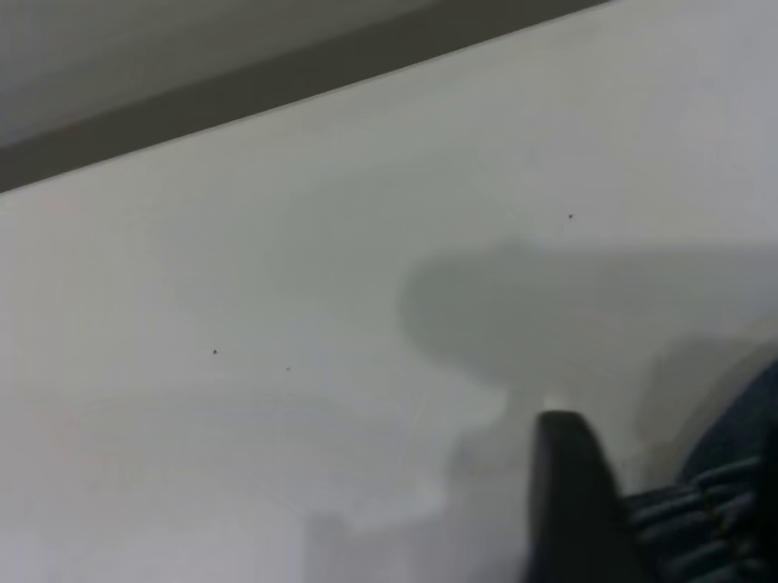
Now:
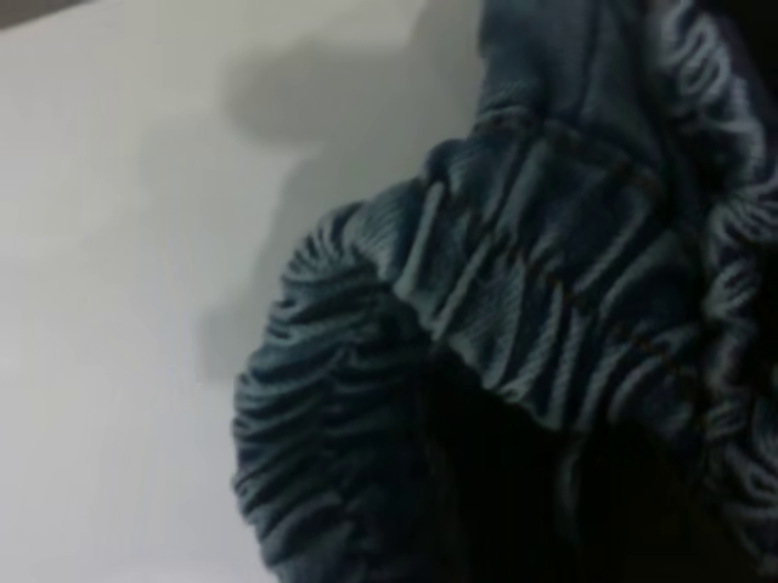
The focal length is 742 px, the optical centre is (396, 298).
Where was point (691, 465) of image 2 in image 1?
on the gripper
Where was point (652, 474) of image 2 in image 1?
on the gripper
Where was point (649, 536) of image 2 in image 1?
on the gripper
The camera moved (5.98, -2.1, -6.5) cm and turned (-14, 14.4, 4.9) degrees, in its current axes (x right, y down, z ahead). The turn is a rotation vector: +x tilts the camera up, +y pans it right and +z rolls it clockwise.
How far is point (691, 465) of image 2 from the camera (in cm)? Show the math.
Same point in image 1: it moves with the camera, so can't triangulate
Estimated depth ≈ 11.7 cm
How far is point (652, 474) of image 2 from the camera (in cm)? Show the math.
Same point in image 1: it moves with the camera, so can't triangulate
Estimated depth ≈ 10.5 cm
